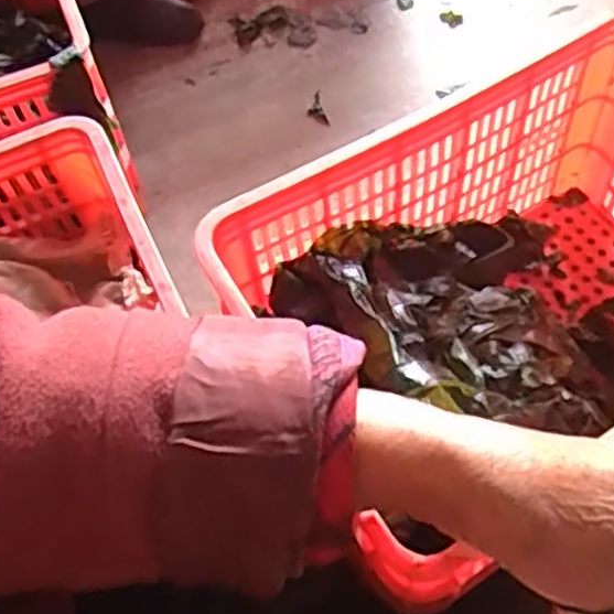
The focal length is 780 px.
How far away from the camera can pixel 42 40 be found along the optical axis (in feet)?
3.076

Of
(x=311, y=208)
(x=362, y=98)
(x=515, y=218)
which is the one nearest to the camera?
(x=311, y=208)

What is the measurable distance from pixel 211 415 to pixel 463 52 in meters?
1.034

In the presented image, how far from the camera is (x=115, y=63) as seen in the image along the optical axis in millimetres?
1252

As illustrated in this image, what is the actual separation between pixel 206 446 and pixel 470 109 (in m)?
0.556

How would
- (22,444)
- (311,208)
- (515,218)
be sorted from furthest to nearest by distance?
(515,218)
(311,208)
(22,444)

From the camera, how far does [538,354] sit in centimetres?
75.2

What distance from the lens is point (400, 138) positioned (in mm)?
720

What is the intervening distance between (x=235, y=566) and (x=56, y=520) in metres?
0.067

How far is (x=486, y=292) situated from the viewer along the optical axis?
822 millimetres

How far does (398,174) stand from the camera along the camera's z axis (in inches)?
29.99

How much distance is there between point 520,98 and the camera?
0.783 m

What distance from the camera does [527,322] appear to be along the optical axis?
78.5cm

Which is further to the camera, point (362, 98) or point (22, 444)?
point (362, 98)

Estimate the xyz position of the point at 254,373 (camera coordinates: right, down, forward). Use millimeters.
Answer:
(-19, 24, 291)

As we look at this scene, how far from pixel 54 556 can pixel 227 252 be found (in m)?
0.433

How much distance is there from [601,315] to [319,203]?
0.386 metres

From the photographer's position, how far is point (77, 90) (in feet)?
2.760

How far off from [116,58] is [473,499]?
114.7 centimetres

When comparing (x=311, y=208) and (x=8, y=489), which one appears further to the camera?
(x=311, y=208)

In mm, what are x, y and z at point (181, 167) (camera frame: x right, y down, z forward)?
(-187, -210, 1152)

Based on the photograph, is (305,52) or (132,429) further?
(305,52)

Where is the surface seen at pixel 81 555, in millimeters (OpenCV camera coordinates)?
(-85, 92, 306)
